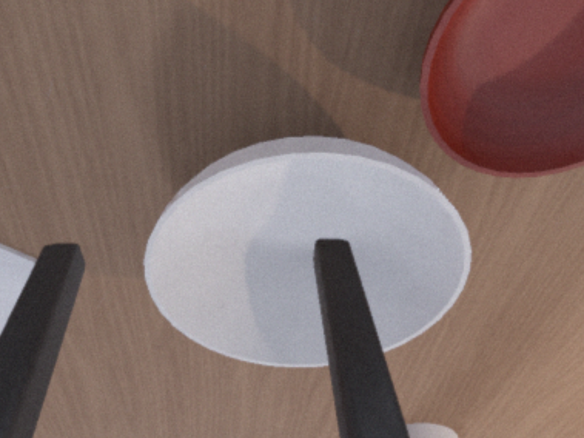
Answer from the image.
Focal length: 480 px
what depth is the point at 190,43 at
A: 85 cm B: 43 cm C: 22 cm

C

What's the z-distance of the bowl at 546,50 from the camera?
A: 23 cm B: 41 cm

A

quick check: the point at 407,258 or the point at 148,247 closer to cam?
A: the point at 148,247 B: the point at 407,258

A

Give me the depth of the point at 244,227.
A: 30 cm B: 20 cm

A

Can you tell how far the point at 284,196 is from the camera?
A: 45 cm B: 28 cm

B

Guess how far the point at 288,96 is from the lens.
A: 46 cm B: 13 cm C: 86 cm D: 24 cm

D

